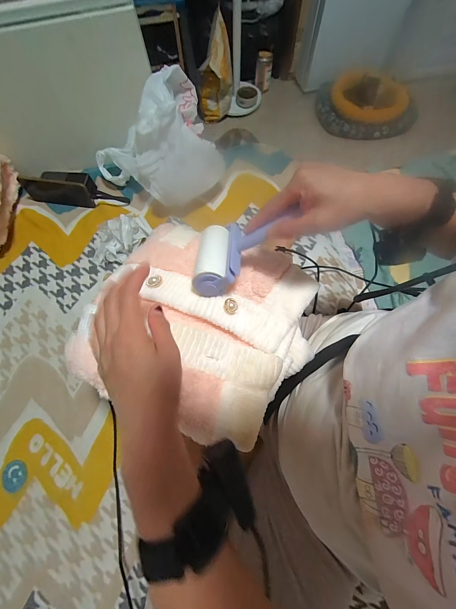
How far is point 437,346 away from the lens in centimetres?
21.1

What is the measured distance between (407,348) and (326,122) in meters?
1.594

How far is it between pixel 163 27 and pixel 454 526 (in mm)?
1830

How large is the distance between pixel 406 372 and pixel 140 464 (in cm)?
24.1

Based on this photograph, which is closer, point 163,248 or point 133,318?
point 133,318

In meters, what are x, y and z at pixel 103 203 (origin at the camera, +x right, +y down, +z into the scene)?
(-0.339, -0.274, 0.671)

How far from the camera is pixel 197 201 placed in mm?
661

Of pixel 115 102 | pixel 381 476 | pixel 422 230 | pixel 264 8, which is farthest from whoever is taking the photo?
pixel 264 8

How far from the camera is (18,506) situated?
0.459 m

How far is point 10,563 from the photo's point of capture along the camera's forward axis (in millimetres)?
434

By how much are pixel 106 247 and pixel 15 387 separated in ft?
1.173

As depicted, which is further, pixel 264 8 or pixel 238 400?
pixel 264 8

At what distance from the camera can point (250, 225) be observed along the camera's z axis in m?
0.301

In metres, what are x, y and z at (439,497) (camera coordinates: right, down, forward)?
(0.158, 0.143, 0.184)

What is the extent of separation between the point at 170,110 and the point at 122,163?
0.610 ft

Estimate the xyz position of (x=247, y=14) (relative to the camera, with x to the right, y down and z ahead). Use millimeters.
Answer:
(101, -1498, 1277)

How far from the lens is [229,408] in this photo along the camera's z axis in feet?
0.942

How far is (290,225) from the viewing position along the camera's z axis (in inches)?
10.74

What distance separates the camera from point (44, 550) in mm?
440

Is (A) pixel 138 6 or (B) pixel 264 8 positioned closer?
(A) pixel 138 6

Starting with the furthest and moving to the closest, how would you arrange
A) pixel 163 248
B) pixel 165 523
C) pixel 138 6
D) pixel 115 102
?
1. pixel 138 6
2. pixel 115 102
3. pixel 163 248
4. pixel 165 523

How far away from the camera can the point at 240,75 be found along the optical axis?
4.655ft

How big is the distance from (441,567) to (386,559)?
4.9cm
